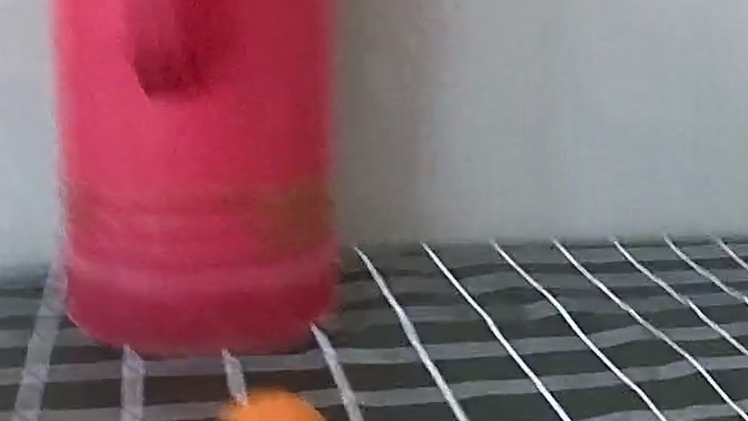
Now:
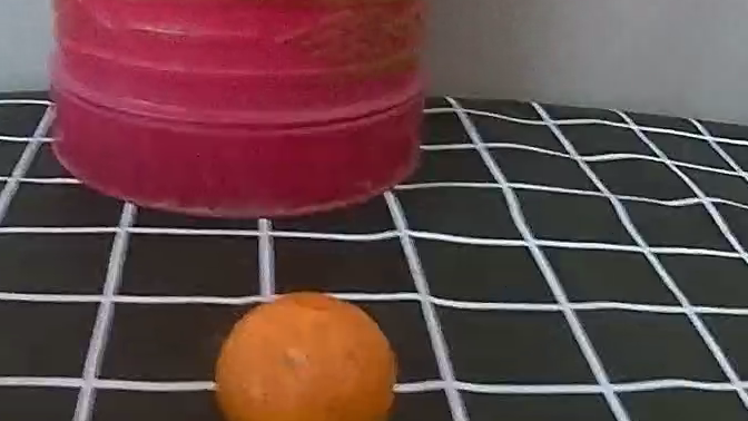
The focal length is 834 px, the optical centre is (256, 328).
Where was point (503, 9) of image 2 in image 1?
[396, 171]
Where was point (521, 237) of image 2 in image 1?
[416, 352]
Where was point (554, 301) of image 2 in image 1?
[438, 391]
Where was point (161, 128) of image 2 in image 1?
[151, 293]
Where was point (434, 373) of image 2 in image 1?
out of view
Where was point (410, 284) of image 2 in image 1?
[335, 390]
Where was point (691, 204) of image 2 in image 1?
[548, 309]
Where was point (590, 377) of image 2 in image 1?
out of view
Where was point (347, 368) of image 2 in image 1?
out of view
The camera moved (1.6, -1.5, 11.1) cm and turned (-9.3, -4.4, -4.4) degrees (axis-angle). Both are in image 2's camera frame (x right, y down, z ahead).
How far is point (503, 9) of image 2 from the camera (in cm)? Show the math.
In image 1: (396, 171)
Lens distortion: too large to triangulate
Estimated depth ~ 38.4 cm
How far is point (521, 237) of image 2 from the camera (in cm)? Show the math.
In image 1: (416, 352)
Lens distortion: too large to triangulate
Estimated depth ~ 27.8 cm
